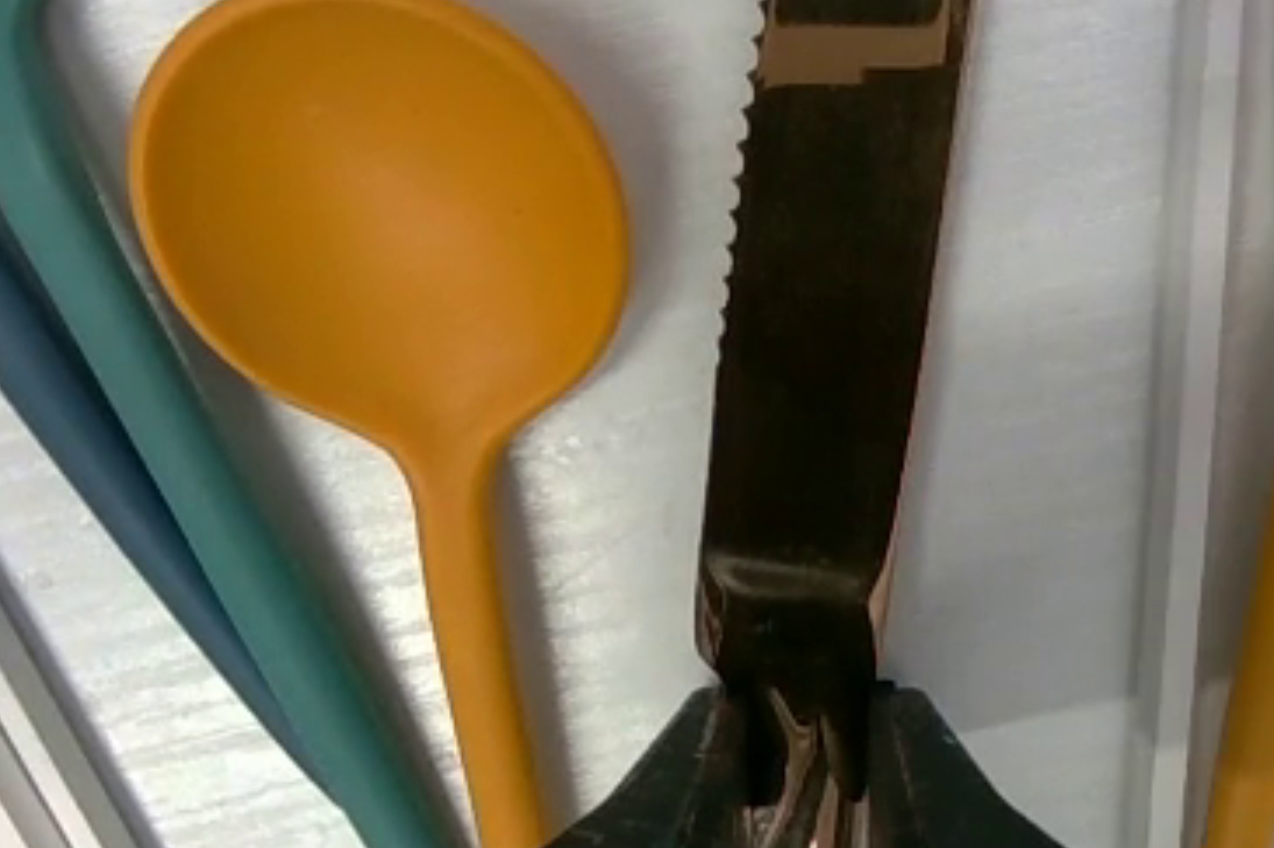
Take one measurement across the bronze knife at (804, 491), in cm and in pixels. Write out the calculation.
Actual size ≈ 1.8 cm
Edge pixels: (711, 479), (898, 503)
Apparent size = sqrt((898 - 711)^2 + (503 - 479)^2) = 189 px
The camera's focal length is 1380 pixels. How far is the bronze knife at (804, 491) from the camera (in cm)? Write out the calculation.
Depth = focal length * actual size / apparent size = 1380 * 1.8 / 189 = 13.1 cm
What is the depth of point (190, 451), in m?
0.131
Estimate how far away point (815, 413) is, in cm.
13.0
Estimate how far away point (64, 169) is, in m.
0.121
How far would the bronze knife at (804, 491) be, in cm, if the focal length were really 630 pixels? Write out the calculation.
Depth = focal length * actual size / apparent size = 630 * 1.8 / 189 = 6.0 cm
